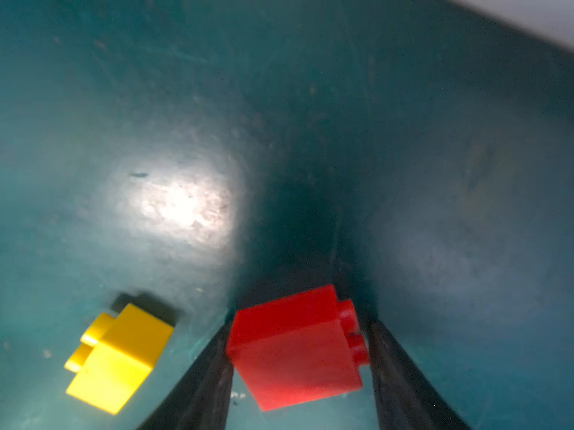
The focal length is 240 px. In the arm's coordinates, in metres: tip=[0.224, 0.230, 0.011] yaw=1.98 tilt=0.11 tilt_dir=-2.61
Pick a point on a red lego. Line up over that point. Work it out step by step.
Red lego: pixel (296, 350)
Where the gripper would land: (292, 339)
Gap right in the picture ≈ 0.001 m
Gap up in the picture ≈ 0.007 m (as if seen from straight overhead; perspective puts the point's pixel below the landing spot)
Picture right, in the arm's axes = (cos(yaw), sin(yaw)) = (cos(1.98), sin(1.98)) = (-0.398, 0.917)
Picture up, in the arm's axes = (-sin(yaw), cos(yaw)) = (-0.917, -0.398)
Move = gap right * picture right + gap up * picture up = 0.001 * (-0.398, 0.917) + 0.007 * (-0.917, -0.398) = (-0.007, -0.002) m
Goal = tip + move = (0.224, 0.230) + (-0.007, -0.002) = (0.217, 0.228) m
Length of the move = sqrt((-0.007)^2 + (-0.002)^2) = 0.007 m
Lined up to begin with (within 0.02 m)? 0.007 < 0.02, so yes
